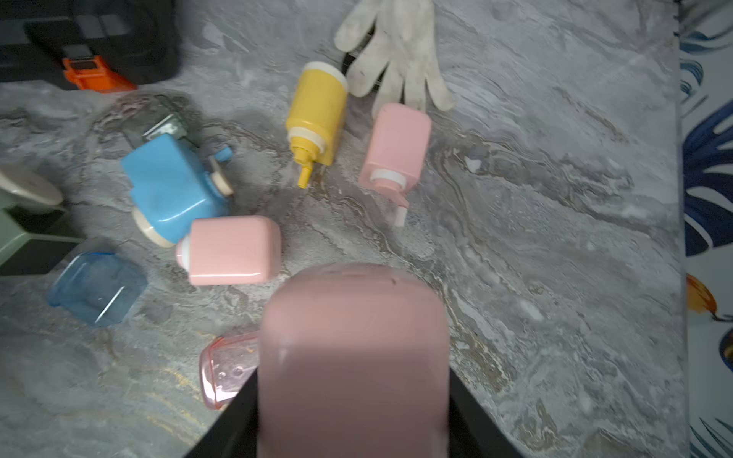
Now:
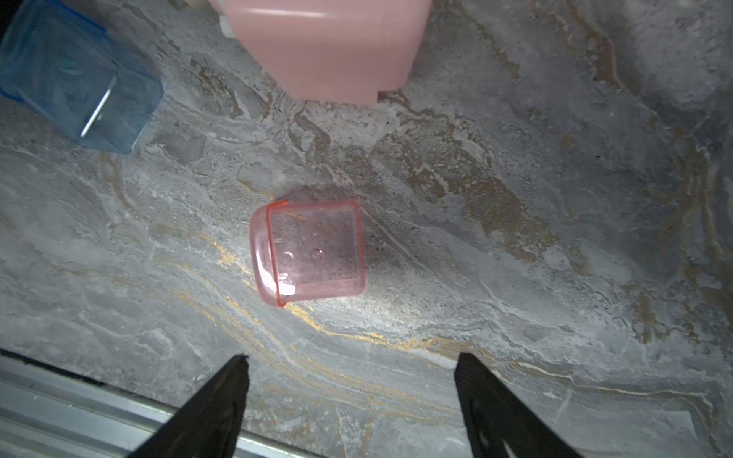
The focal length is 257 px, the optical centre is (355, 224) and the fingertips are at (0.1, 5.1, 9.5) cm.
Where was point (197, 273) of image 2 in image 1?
[161, 397]
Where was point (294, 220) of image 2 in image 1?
[228, 349]
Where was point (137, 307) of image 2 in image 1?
[112, 433]
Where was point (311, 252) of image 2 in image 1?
[236, 369]
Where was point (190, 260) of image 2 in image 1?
[156, 389]
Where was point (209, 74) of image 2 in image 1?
[177, 271]
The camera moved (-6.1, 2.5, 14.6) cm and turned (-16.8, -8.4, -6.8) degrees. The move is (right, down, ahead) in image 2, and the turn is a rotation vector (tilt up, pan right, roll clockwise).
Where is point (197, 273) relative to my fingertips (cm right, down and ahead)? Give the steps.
Same point in image 1: (161, 397)
Lens distortion: small, but non-square pixels can throw off triangulation
Depth ≈ 17.0 cm
Right of the camera ≈ -10.4 cm
Down from the camera ≈ 3.1 cm
Offset = (right, down, depth) - fingertips = (-10.4, 3.1, 17.0) - (0.1, 5.1, 9.5) = (-10.5, -2.0, 7.5) cm
If I closed now, would that point be between the fingertips? no
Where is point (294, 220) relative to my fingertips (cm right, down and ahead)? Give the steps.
Same point in image 1: (228, 349)
Lens distortion: small, but non-square pixels can throw off triangulation
Depth ≈ 16.3 cm
Right of the camera = (x - centre x) × depth / focal length = (294 - 355) × 16.3 / 257 = -3.9 cm
Down from the camera = (y - centre y) × depth / focal length = (220 - 224) × 16.3 / 257 = -0.3 cm
Offset = (right, down, depth) - fingertips = (-3.9, -0.3, 16.3) - (0.1, 5.1, 9.5) = (-4.0, -5.4, 6.8) cm
If I closed now, would that point be between the fingertips? no
